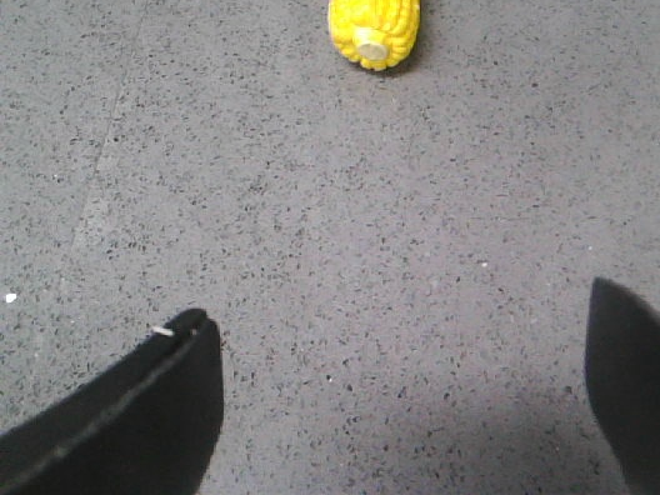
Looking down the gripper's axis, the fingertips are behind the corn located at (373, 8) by 9.6 inches.
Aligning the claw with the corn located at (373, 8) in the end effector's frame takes 0.7 inches left and 1.6 inches up.
